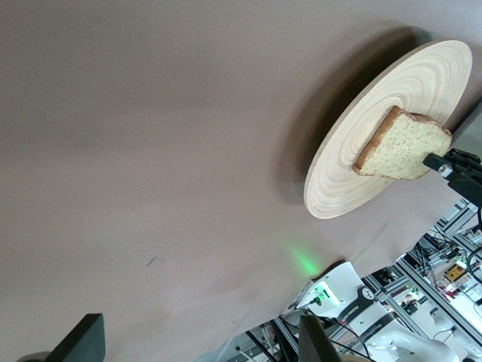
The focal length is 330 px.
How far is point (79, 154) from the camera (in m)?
0.29
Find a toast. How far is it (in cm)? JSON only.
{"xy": [399, 145], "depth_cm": 53.7}
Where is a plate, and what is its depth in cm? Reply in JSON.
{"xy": [349, 171], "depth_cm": 55.4}
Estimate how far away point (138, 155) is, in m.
0.32
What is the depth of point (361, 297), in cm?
93.0
